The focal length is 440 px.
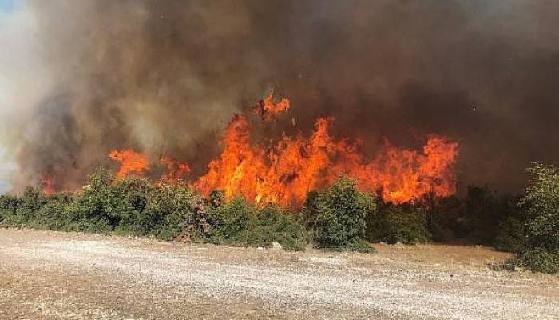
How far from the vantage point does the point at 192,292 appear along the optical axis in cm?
1355

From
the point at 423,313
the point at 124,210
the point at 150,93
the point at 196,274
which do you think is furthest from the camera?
the point at 150,93

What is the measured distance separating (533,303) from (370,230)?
20.0 meters

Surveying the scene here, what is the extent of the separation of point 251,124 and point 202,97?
7691 mm

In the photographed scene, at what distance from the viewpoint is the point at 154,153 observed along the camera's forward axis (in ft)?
149

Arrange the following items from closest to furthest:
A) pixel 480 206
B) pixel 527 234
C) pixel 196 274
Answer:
pixel 196 274 → pixel 527 234 → pixel 480 206

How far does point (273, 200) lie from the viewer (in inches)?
1460

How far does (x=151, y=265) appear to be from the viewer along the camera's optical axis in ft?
61.4

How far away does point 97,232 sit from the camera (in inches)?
1236

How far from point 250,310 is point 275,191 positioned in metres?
26.9

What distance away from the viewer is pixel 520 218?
107 feet

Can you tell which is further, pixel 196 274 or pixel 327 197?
pixel 327 197

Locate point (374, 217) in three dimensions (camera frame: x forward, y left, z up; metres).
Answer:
(34.31, -7.30, -4.40)

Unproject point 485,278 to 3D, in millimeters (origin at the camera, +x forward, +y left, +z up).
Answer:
(18031, -8334, -4774)

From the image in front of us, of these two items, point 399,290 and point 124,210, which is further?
point 124,210

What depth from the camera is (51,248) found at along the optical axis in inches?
919

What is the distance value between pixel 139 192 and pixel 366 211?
1609 centimetres

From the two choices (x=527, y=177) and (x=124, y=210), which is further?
(x=527, y=177)

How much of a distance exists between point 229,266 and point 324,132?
2401 cm

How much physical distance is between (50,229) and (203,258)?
18185 millimetres

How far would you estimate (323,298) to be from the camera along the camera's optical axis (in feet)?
43.5

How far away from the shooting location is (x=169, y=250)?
80.2 ft

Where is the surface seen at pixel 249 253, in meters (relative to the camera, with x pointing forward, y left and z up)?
(23.75, 1.60, -4.97)
